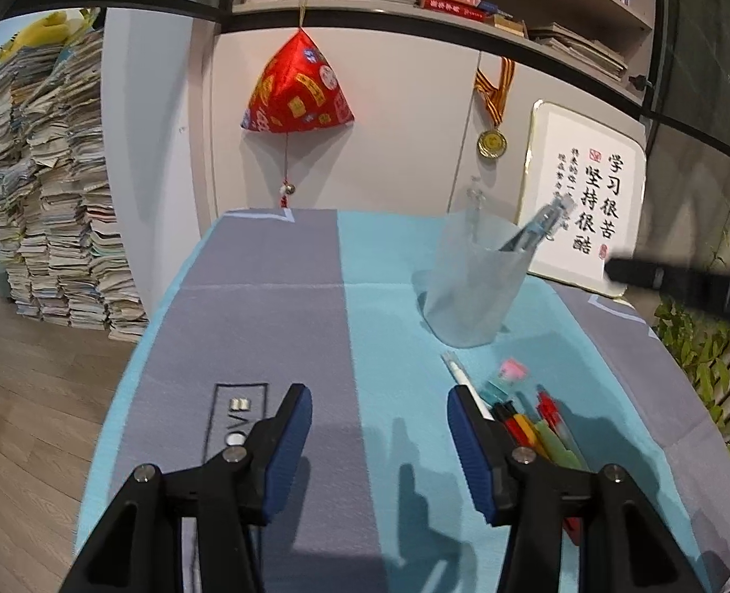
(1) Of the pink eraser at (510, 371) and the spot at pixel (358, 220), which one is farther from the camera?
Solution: The spot at pixel (358, 220) is deeper.
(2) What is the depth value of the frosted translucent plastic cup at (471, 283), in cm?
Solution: Maybe 22 cm.
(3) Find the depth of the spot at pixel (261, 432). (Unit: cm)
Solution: About 9 cm from the camera.
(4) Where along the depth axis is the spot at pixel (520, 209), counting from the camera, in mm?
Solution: The spot at pixel (520, 209) sits about 357 mm away.
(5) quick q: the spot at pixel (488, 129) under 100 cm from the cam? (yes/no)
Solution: Yes.
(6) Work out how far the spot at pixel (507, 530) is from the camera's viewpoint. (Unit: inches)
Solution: Maybe 5 in.
